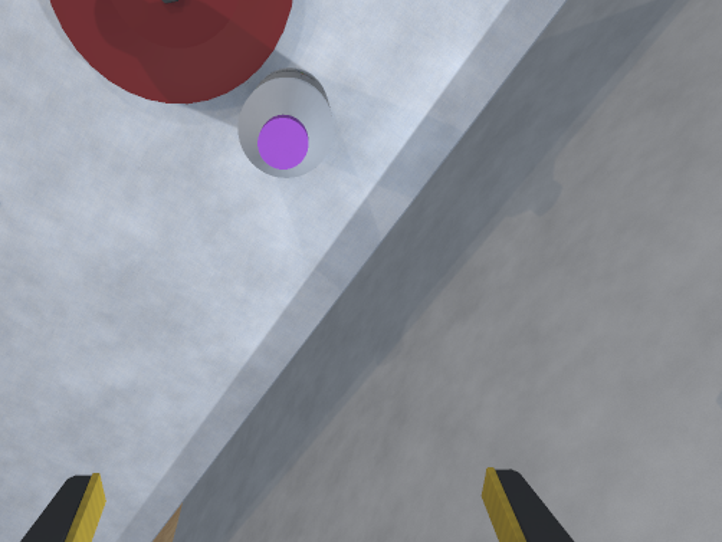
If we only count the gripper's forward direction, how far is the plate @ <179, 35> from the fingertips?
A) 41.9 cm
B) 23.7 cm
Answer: A
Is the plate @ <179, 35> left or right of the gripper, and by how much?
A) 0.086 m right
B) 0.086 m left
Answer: B
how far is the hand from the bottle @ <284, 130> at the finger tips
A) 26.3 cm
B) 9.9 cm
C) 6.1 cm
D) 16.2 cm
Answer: A
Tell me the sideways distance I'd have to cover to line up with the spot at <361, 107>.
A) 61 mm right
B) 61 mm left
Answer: A
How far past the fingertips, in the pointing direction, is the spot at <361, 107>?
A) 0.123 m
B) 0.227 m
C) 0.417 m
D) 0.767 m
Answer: C
